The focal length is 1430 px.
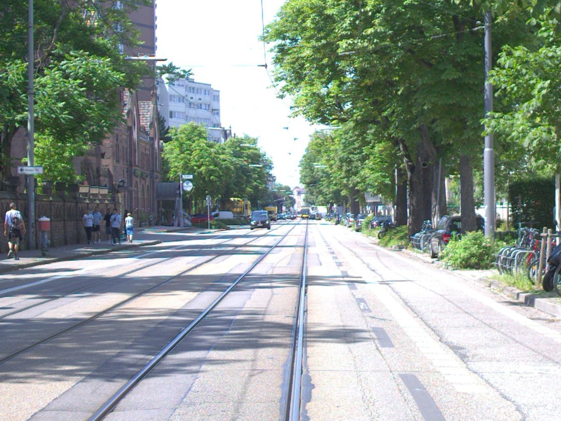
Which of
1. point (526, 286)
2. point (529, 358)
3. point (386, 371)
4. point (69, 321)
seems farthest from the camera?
point (526, 286)

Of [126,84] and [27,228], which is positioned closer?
[27,228]

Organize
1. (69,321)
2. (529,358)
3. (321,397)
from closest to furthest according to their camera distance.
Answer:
(321,397) → (529,358) → (69,321)

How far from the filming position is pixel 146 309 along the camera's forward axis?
22813 millimetres

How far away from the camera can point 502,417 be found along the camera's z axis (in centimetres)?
1092

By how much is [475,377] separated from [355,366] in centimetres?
135

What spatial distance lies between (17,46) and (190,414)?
55.0 metres

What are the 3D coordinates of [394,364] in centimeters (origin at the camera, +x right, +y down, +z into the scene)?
(116, 157, 1455)

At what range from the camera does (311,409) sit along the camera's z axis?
36.8 ft

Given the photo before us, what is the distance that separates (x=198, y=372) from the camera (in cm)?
1386

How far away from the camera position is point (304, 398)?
39.7ft

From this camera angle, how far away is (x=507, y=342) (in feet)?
57.0

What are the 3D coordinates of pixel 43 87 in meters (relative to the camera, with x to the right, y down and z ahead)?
(-9.37, -4.84, 56.84)

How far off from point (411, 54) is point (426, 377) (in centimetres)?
2770

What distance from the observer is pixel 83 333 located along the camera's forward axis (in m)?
18.5

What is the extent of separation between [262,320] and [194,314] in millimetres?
1830

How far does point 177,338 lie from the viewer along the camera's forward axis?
697 inches

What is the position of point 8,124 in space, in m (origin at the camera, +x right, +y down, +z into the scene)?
(-12.27, -3.87, 64.91)

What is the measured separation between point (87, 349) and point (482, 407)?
6196 mm

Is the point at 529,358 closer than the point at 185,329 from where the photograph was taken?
Yes

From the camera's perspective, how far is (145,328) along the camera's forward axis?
19092mm

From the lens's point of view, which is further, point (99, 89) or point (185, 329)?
point (99, 89)

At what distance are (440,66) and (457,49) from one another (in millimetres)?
755
